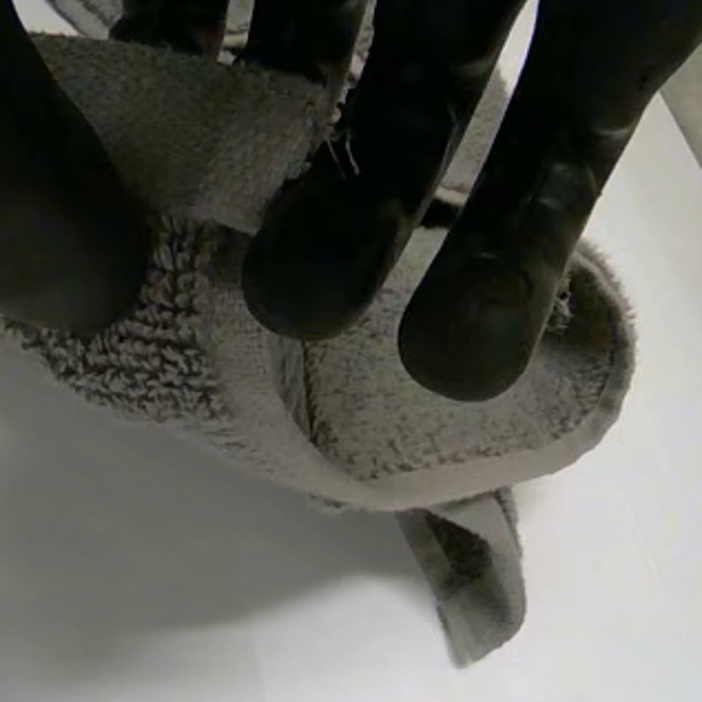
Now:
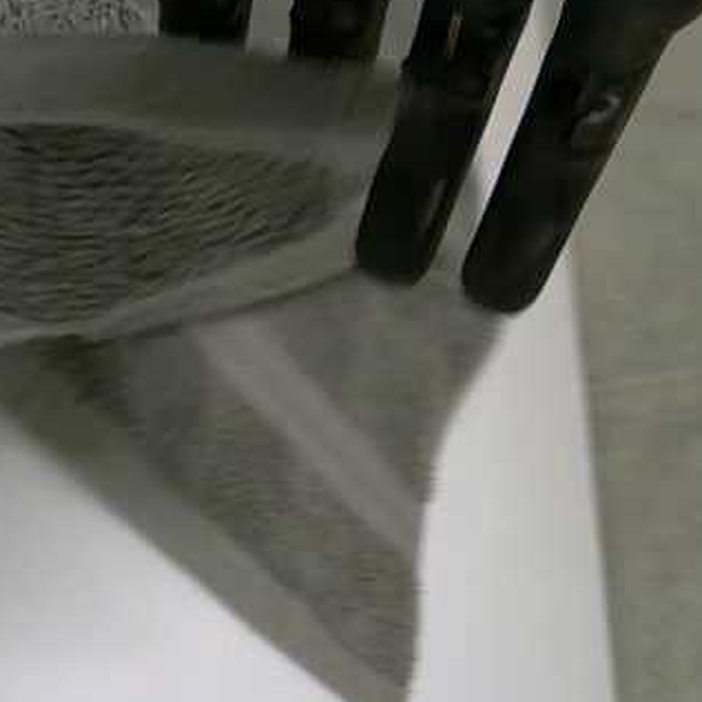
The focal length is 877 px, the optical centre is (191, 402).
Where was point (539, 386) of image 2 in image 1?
out of view
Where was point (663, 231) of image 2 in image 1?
out of view
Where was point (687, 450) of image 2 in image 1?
out of view
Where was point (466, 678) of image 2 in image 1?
out of view
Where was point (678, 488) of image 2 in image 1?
out of view
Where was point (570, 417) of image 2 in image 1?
out of view
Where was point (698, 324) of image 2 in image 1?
out of view
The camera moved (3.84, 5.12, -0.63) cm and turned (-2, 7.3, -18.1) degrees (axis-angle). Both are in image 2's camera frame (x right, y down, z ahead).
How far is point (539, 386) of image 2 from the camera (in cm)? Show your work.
In image 1: out of view, so can't triangulate
Depth ≈ 57.5 cm
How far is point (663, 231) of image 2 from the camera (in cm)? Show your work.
In image 1: out of view, so can't triangulate
Depth ≈ 66.1 cm
